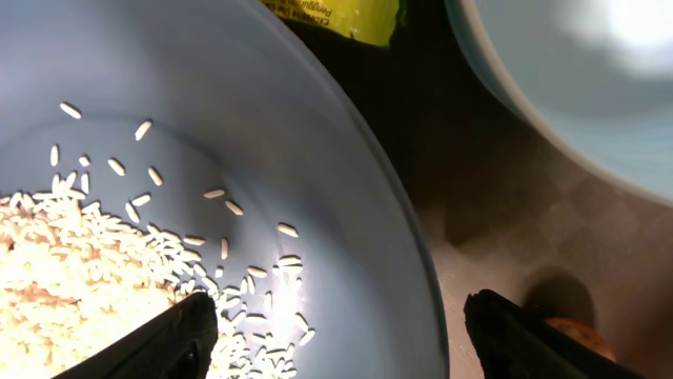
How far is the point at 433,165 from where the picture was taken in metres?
0.108

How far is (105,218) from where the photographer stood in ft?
0.362

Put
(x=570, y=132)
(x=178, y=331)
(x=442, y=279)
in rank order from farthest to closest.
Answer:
1. (x=442, y=279)
2. (x=570, y=132)
3. (x=178, y=331)

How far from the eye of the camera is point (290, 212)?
0.356ft

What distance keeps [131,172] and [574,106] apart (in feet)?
0.446

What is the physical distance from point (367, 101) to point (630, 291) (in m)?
0.110

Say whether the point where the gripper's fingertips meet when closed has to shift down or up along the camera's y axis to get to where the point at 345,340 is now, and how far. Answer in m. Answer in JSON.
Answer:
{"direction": "down", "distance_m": 0.019}

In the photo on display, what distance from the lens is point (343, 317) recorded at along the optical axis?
11.7 cm

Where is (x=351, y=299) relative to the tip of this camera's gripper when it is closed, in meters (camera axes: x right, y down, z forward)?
(0.005, 0.003, 0.019)

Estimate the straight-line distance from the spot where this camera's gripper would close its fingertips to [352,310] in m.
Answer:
0.022

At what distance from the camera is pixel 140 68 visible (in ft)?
0.311

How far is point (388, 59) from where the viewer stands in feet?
0.333

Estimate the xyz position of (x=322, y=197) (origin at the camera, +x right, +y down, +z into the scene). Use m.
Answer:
(-0.005, 0.002, 0.104)

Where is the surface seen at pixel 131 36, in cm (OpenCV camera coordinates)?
(-5.5, -4.1, 9.0)

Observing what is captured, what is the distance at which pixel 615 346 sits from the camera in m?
0.121

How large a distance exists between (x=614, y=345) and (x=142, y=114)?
0.177 meters

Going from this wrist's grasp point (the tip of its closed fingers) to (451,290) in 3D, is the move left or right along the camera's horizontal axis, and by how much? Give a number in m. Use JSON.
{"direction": "right", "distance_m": 0.040}

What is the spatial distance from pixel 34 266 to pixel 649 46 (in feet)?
0.652

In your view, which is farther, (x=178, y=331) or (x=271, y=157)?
(x=271, y=157)

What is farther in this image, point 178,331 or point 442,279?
point 442,279

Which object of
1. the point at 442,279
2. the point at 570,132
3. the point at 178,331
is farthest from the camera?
the point at 442,279

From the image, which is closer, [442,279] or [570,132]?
[570,132]

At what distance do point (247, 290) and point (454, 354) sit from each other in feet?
0.257

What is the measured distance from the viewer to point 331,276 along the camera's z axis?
4.46 inches

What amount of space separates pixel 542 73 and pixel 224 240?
0.359ft

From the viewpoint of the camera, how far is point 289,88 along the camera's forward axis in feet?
0.302

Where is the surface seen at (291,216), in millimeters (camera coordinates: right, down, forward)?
(-15, 8, 109)
